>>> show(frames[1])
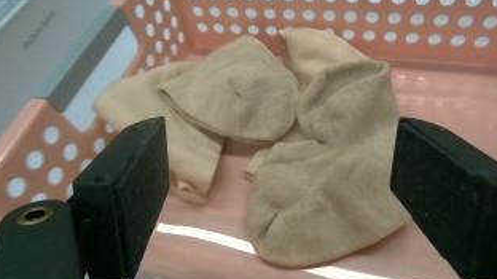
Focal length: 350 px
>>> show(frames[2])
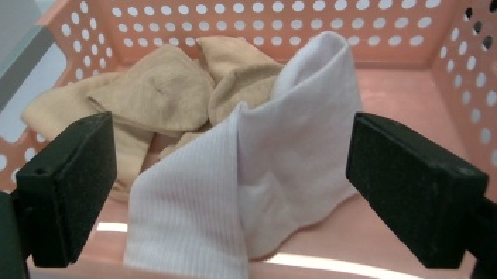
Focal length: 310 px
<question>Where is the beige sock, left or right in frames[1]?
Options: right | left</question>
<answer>right</answer>
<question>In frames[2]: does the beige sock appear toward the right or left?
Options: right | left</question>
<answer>left</answer>
